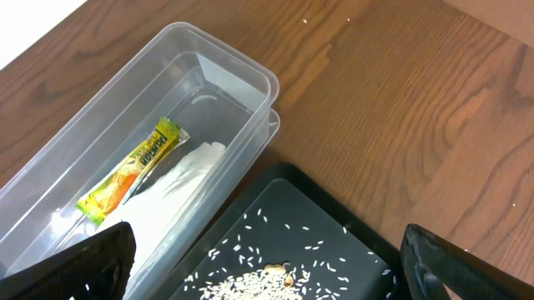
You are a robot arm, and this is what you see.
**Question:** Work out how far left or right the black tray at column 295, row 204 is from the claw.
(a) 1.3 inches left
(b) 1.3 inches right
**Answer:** (b)

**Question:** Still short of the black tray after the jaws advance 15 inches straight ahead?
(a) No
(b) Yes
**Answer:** (a)

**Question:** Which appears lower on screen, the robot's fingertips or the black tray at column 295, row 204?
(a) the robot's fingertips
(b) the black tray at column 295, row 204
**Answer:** (a)

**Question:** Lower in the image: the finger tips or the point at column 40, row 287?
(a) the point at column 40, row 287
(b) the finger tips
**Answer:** (a)

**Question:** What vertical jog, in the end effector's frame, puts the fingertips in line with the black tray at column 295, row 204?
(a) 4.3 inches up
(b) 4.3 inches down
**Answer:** (b)

